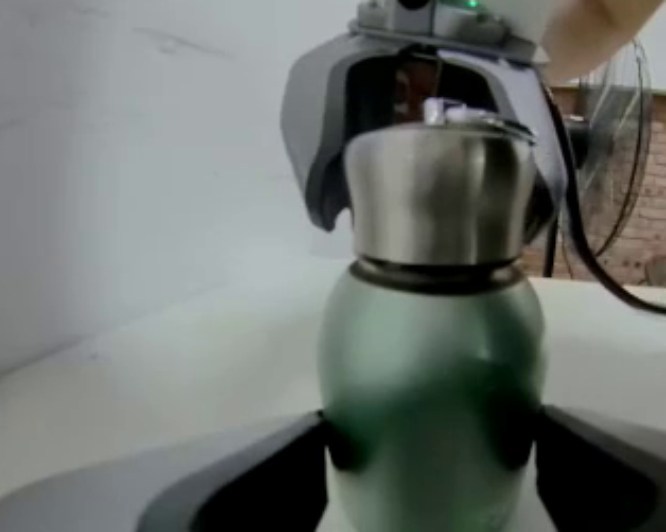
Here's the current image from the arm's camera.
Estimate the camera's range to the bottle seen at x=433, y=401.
About 8.1 centimeters.

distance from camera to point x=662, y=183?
About 98.5 centimeters.

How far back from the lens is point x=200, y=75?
About 33.7 centimeters.

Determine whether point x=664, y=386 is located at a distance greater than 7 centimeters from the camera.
Yep.

